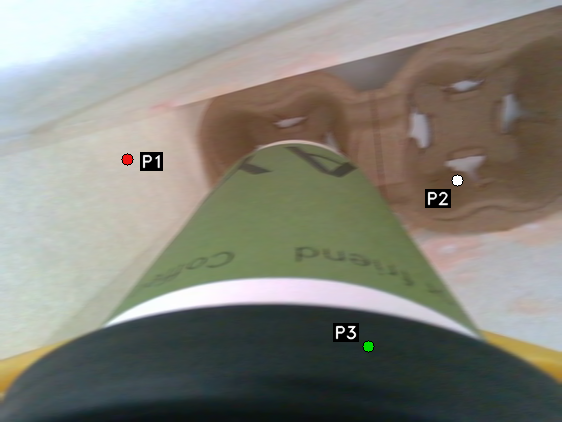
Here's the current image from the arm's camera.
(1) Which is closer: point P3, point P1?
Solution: point P3
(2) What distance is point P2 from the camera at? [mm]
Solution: 231 millimetres
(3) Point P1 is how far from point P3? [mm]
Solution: 271 millimetres
